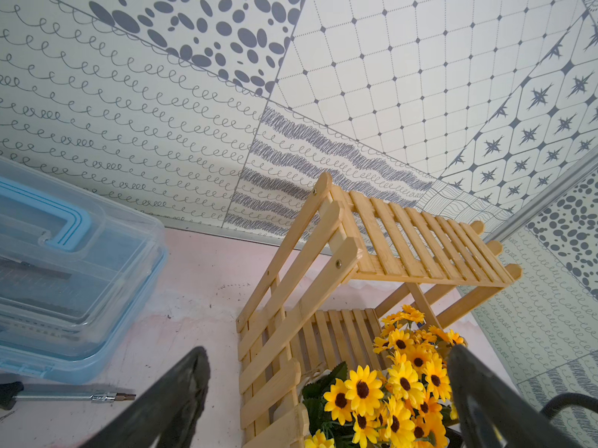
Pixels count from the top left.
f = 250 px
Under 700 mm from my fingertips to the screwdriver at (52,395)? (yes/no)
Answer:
yes
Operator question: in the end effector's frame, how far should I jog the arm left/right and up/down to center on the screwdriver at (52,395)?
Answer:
left: 279 mm, down: 176 mm
